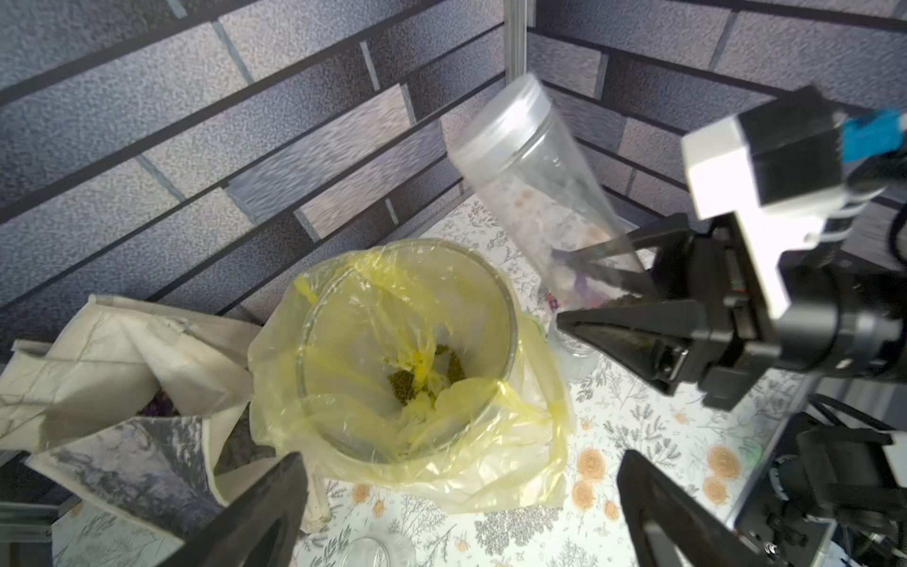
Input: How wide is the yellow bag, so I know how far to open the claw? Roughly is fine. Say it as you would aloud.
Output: Twenty-nine centimetres
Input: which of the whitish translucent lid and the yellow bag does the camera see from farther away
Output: The yellow bag
